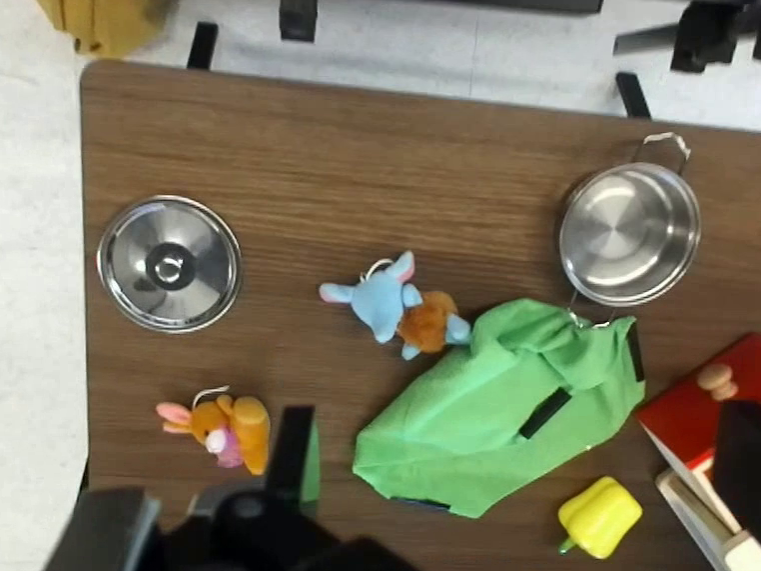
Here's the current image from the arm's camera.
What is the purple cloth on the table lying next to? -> The cloth is green, not purple, and it lies next to a blue and brown plush toy and a metal pot.
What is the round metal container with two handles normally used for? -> Cooking food
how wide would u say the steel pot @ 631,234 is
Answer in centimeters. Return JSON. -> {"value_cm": 10.2}
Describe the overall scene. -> A wooden table is seen from above with a mix of kitchen items and soft toys spread across it. There is cookware, some crumpled fabric, two small plush animals, a pepper and a red object at the right edge. Dark parts of the gripper show at the bottom of the view.
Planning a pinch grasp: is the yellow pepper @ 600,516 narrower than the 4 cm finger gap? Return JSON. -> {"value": false}
